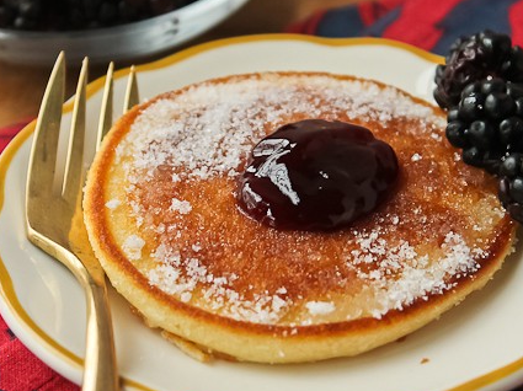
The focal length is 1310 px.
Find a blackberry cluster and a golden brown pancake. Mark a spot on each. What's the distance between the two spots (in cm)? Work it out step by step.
Blackberry cluster: pixel (516, 139), depth ≈ 30.7 cm
Golden brown pancake: pixel (265, 264), depth ≈ 28.9 cm
Gap across the image ≈ 6.5 cm
Depth gap = 30.7 − 28.9 = 1.8 cm
Straight-line distance = √(gap across the image² + depth gap²) = √(6.5² + 1.8²) = 6.7 cm
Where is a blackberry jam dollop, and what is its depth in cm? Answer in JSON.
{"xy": [316, 176], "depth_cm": 29.8}
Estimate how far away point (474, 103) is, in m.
0.310
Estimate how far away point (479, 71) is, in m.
0.332
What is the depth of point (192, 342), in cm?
28.3
